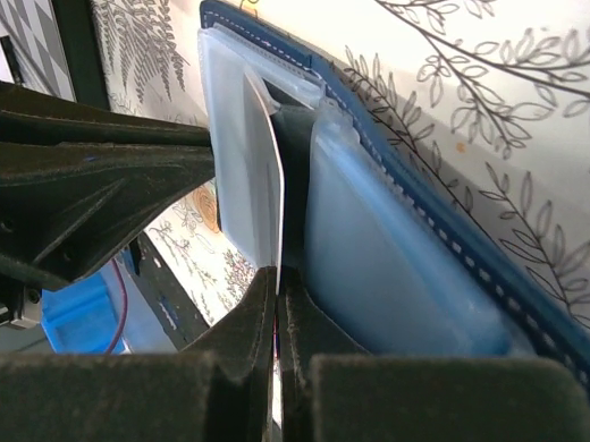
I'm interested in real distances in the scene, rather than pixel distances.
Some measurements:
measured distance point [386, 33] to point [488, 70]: 2.5cm
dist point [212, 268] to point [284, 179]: 14.0cm
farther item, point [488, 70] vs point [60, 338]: point [60, 338]
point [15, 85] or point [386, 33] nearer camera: point [386, 33]
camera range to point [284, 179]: 12.6cm
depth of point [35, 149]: 14.3cm
